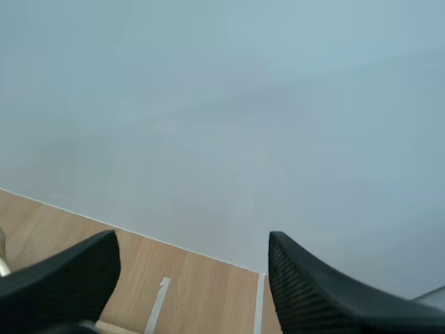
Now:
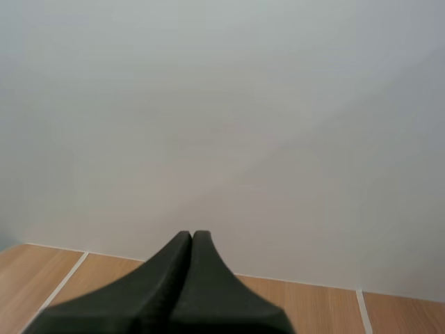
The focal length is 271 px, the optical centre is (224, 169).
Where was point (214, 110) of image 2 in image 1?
[127, 14]
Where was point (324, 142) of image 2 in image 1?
[280, 118]
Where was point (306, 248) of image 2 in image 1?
[219, 227]
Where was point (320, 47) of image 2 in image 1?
out of view
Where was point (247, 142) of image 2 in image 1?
[173, 83]
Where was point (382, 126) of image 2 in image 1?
[361, 121]
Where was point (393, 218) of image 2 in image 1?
[324, 223]
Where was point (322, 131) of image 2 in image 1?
[283, 102]
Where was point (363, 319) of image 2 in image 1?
[256, 306]
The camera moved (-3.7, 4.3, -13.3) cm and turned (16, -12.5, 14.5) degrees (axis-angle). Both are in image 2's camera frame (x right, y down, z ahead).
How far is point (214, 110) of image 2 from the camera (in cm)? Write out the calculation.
Same point in image 1: (127, 14)
Lens distortion: small
Without the rotation = (127, 14) rotated by (-16, 12.5, -14.5) degrees = (174, 125)
Disparity in x = 174 - 214 = -40 px
Pixels from centre = 174 - 224 = -50 px
Depth = (focal length · move right - pixels from centre · move ahead) / disparity = (271 · (-3.7) - (-50) · (-13.3)) / (-40) = (-1002.7 - 665) / (-40) = -1667.7 / (-40) = 41.7 cm
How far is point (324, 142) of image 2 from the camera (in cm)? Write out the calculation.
Same point in image 1: (280, 118)
Lens distortion: small
Without the rotation = (280, 118) rotated by (-16, 12.5, -14.5) degrees = (337, 172)
Disparity in y = 172 - 142 = 30 px
Pixels from centre = 172 - 169 = 3 px
Depth = (focal length · move down - pixels from centre · move ahead) / disparity = (271 · 4.3 - 3 · (-13.3)) / 30 = (1165.3 - (-39.9)) / 30 = 1205.2 / 30 = 40.2 cm
